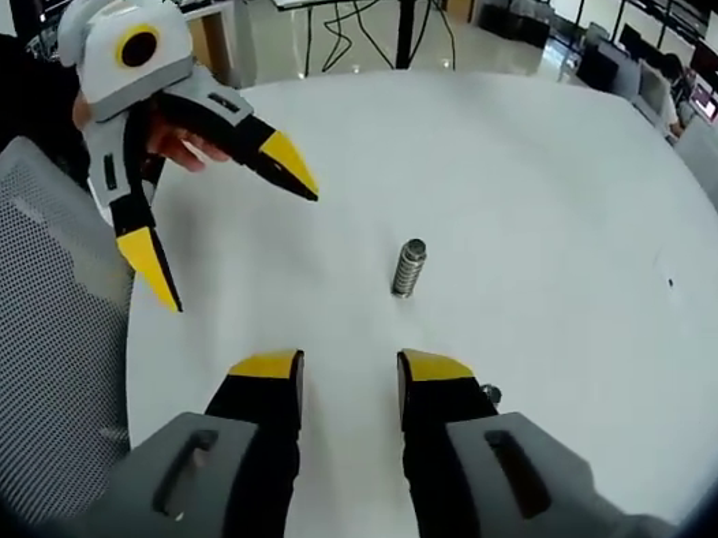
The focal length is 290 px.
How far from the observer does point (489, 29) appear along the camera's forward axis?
8.881ft

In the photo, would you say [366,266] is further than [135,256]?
Yes

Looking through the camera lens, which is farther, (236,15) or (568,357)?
(236,15)

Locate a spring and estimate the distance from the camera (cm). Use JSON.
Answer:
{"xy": [410, 268], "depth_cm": 17.8}

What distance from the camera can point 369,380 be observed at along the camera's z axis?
0.180 m

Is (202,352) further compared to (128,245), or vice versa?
(202,352)

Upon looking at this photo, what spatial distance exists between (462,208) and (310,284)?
0.527ft

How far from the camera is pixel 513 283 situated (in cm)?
22.2

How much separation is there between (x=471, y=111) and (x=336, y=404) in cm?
41.2

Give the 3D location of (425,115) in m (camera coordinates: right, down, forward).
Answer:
(0.093, -0.204, 0.345)

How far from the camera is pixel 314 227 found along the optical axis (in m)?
0.244

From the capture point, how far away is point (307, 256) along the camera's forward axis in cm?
22.8

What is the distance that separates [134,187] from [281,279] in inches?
4.98

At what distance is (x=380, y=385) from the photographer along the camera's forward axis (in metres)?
0.178

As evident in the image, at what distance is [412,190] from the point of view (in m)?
0.273

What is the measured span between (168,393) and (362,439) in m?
0.137

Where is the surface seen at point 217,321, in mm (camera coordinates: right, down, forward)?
(-103, 41, 195)

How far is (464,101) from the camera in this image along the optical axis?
37.3 cm
